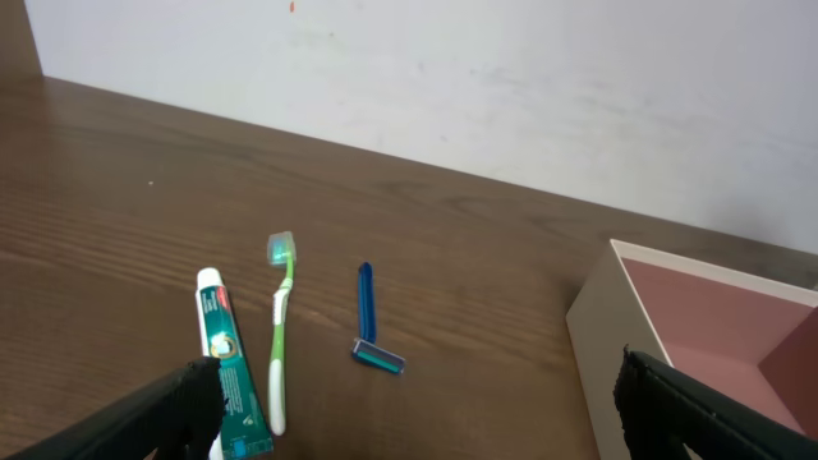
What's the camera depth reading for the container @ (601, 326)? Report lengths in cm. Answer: 30.3 centimeters
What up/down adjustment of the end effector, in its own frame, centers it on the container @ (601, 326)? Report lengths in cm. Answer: down by 12.4 centimeters
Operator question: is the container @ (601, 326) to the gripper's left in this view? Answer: no
